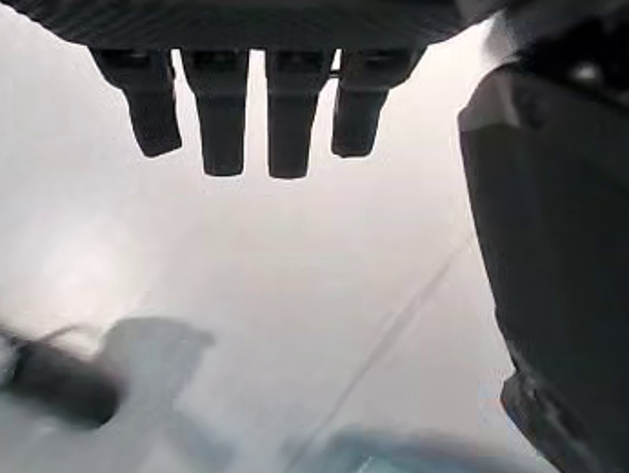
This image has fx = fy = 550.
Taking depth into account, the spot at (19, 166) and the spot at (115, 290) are 6.6 in apart.
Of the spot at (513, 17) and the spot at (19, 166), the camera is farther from the spot at (19, 166).
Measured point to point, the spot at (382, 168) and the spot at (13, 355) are 17.7 in apart.
